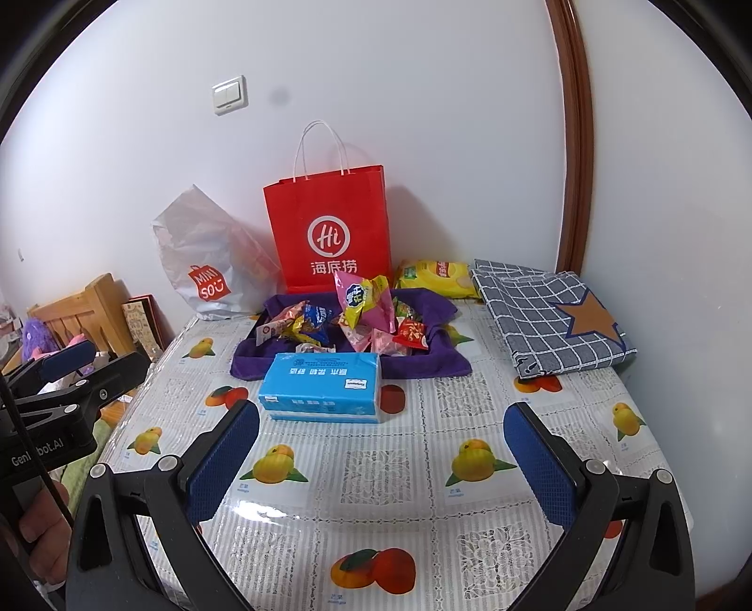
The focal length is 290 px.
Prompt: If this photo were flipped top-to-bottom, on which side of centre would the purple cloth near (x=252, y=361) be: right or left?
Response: left

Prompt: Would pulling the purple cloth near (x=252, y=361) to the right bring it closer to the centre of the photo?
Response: yes

